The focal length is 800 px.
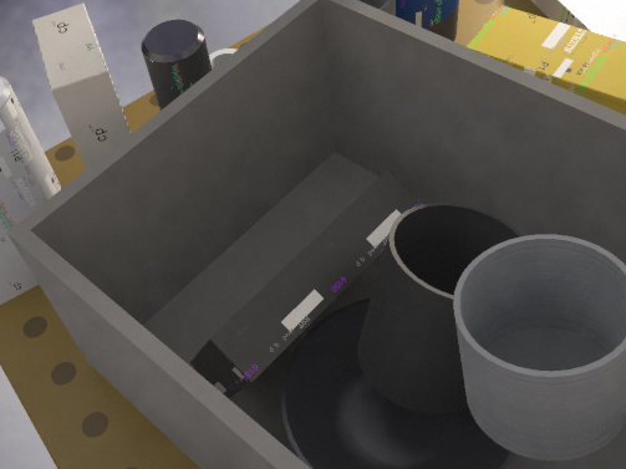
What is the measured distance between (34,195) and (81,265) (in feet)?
0.330

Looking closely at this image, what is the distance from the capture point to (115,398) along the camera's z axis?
60.0cm

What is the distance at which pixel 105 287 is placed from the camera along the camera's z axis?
573mm

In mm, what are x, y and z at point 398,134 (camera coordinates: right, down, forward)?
(68, -79, 651)

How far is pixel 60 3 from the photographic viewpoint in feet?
7.131

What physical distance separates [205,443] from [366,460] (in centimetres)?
12.8

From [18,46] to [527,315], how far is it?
6.318 ft

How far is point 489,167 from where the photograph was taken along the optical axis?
1.975ft

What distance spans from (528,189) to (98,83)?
31.4 cm

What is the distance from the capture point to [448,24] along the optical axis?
2.576ft

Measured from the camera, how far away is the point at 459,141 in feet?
1.986

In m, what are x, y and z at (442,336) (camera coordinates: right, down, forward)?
(0.074, 0.059, 0.470)

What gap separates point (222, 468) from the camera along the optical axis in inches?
19.47

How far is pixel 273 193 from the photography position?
27.10 inches
